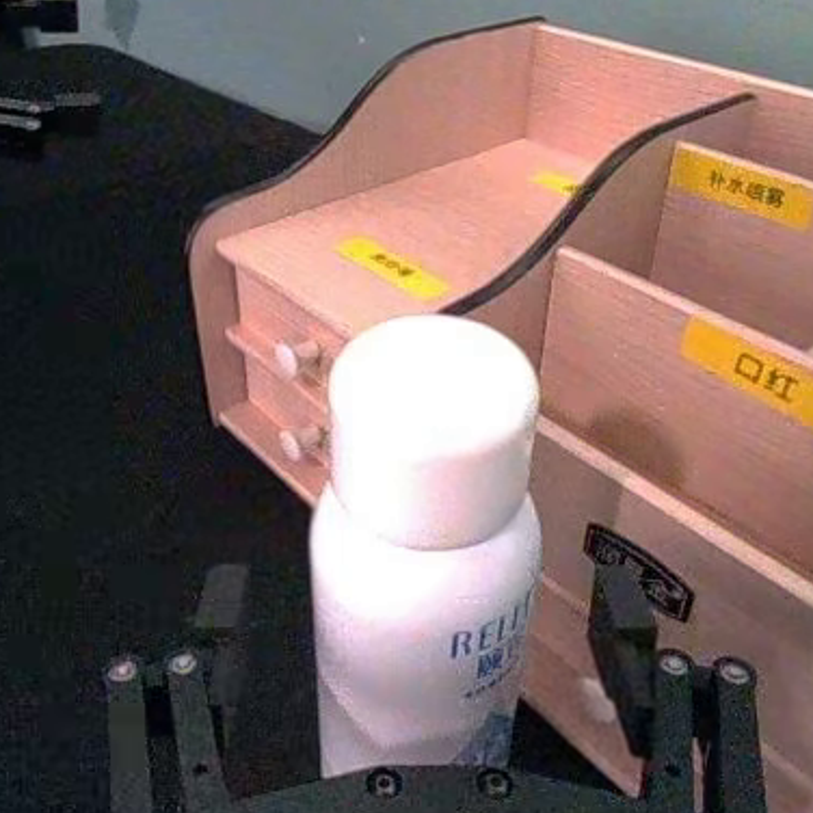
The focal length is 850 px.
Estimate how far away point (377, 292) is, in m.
0.28
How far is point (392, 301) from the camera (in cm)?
28.1
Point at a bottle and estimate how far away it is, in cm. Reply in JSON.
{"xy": [422, 528], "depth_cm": 13.9}
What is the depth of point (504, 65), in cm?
37.9
